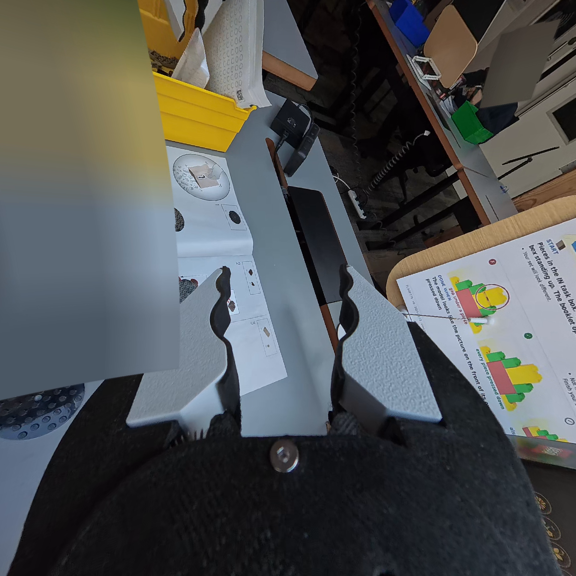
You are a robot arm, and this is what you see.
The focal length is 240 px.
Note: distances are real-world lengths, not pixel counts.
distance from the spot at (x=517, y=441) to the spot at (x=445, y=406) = 235mm
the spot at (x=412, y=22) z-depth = 1615mm
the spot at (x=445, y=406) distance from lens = 63mm
